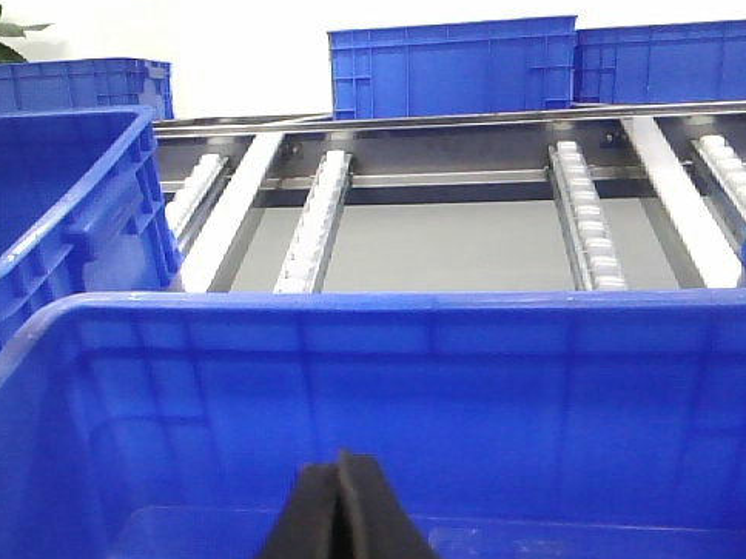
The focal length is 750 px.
> Give the lateral move that would center the gripper on the box @ (299, 330).
0.6 in left
> Teleop check — nudging the hand 22 in forward, would it still be short of the box @ (299, 330)?
no
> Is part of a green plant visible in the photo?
Yes, some green leaves show at the top left corner.
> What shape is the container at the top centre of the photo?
It is rectangular.
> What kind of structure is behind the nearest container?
It is a metal rack with rows of small white rollers.
